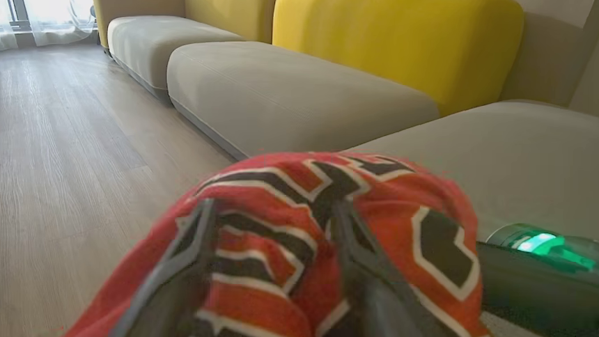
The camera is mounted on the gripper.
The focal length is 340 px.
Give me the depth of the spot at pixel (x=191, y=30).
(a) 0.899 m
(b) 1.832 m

b

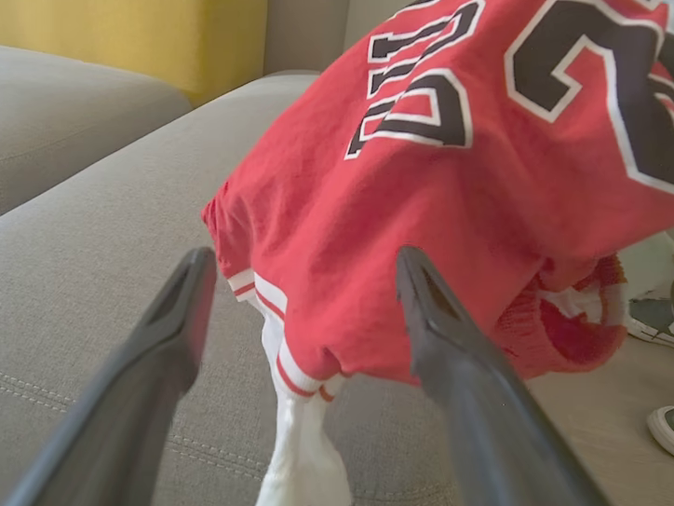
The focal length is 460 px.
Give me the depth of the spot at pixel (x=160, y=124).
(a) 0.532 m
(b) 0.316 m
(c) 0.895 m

c

